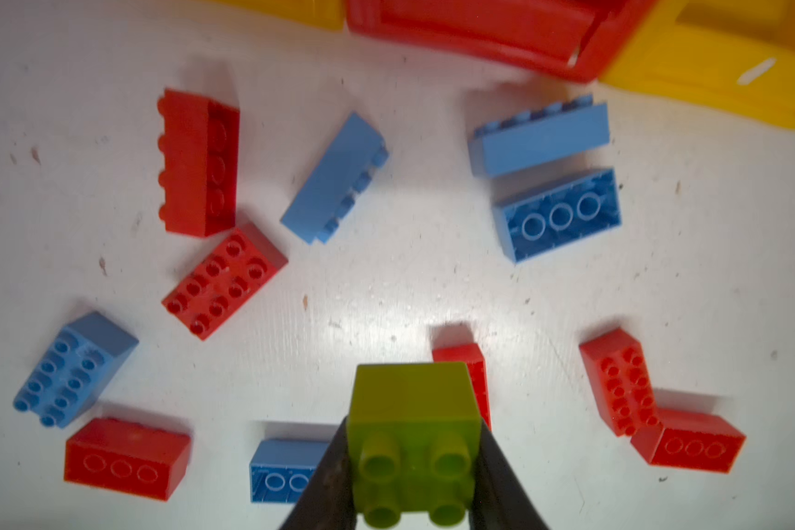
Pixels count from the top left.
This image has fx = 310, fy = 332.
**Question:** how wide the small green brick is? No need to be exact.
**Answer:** 3 cm.

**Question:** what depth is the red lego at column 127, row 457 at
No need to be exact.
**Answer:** 20 cm.

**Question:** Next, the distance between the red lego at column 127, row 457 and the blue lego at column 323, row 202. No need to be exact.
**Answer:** 21 cm.

